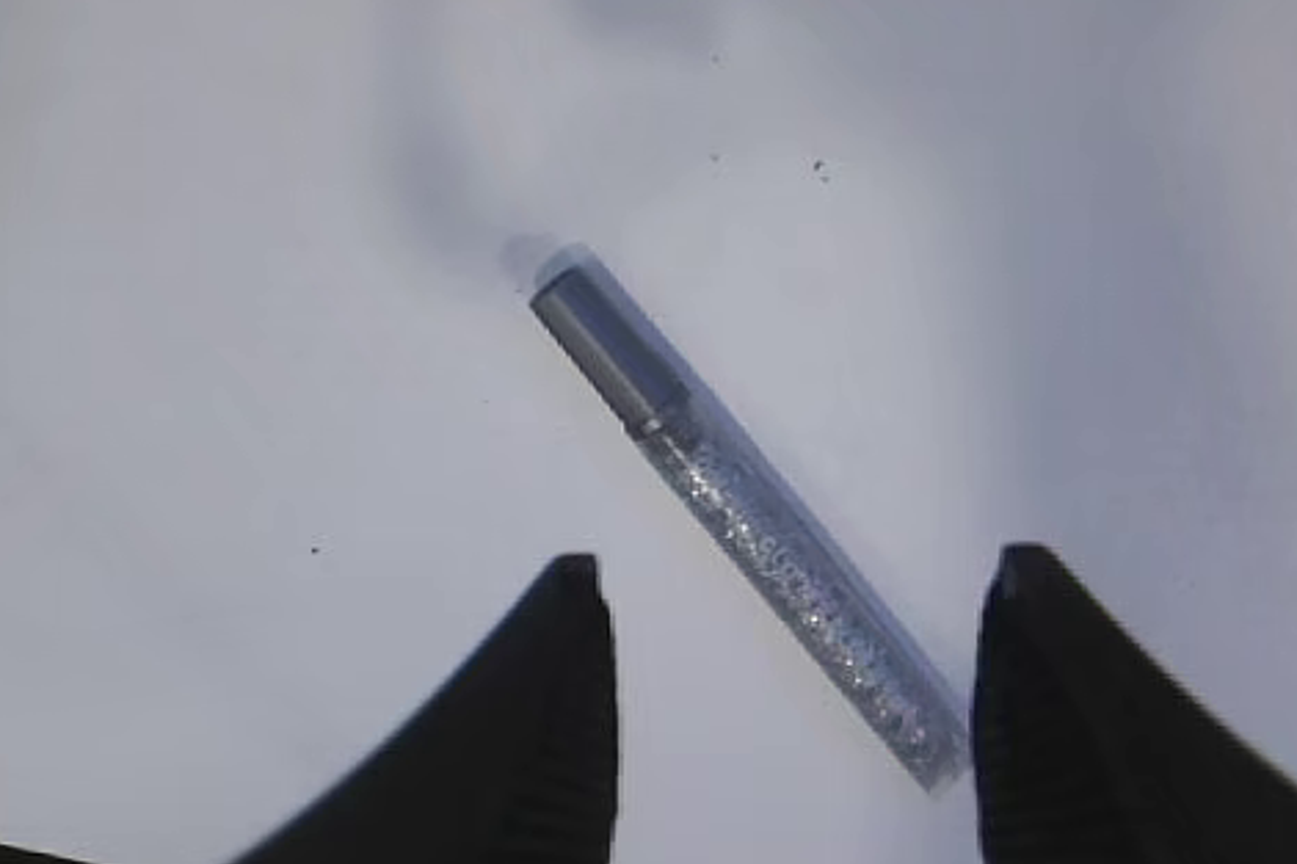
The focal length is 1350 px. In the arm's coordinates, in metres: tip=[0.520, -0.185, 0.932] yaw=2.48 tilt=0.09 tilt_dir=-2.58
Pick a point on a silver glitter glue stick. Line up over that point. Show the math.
Silver glitter glue stick: at (677, 426)
Spot straight below the gripper: (755, 191)
Error right in the image ≈ -0.015 m
Error up in the image ≈ -0.041 m
Image right, in the arm's axes = (cos(yaw), sin(yaw)) = (cos(2.48), sin(2.48)) = (-0.789, 0.614)
Image up, in the arm's axes = (-sin(yaw), cos(yaw)) = (-0.614, -0.789)
Move = error right * image right + error up * image up = -0.015 * (-0.789, 0.614) + (-0.041) * (-0.614, -0.789) = (0.037, 0.023) m
New position = tip + move = (0.520, -0.185) + (0.037, 0.023) = (0.557, -0.162) m
Distance to move = sqrt(0.037^2 + 0.023^2) = 0.044 m
Already lined up (within 0.02 m)? 0.044 >= 0.02, so no
